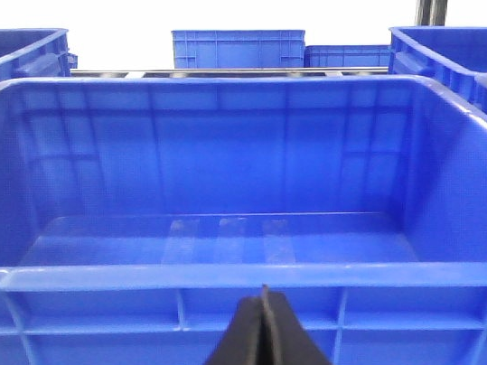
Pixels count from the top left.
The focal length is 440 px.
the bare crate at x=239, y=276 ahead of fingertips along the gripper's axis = 4.9 centimeters
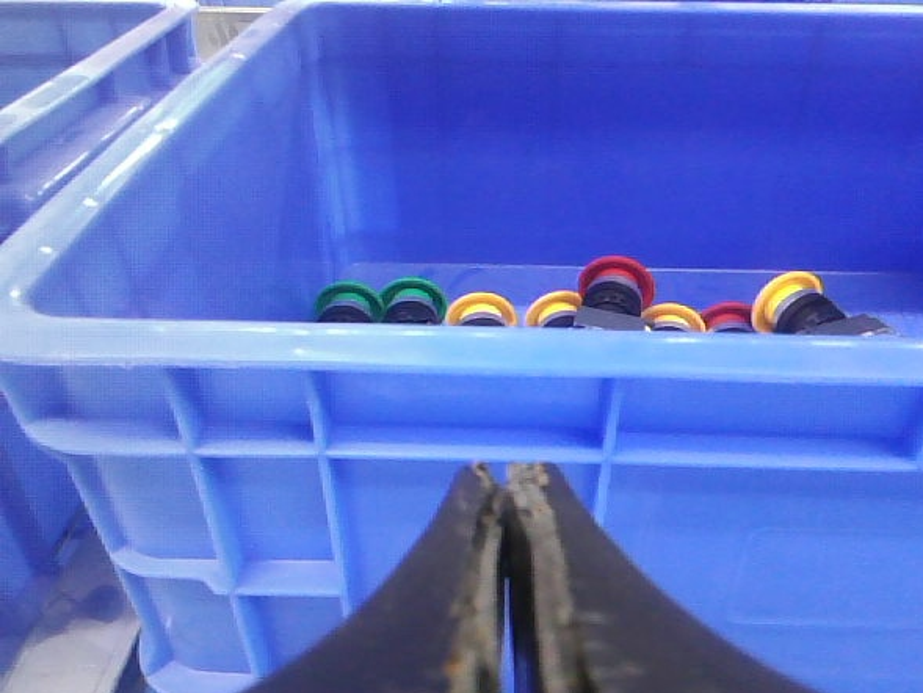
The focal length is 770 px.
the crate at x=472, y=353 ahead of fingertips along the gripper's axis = 4.6 centimeters
